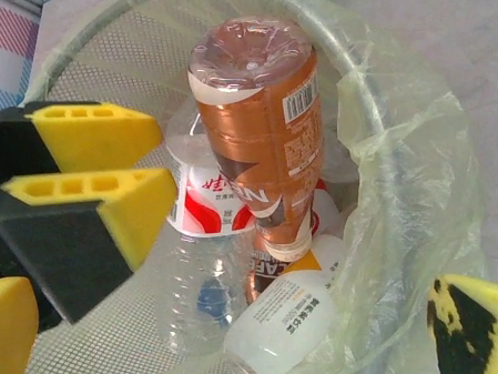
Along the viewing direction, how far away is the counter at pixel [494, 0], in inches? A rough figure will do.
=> 16 in
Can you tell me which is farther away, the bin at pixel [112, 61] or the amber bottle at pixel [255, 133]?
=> the bin
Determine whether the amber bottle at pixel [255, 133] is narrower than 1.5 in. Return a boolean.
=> false
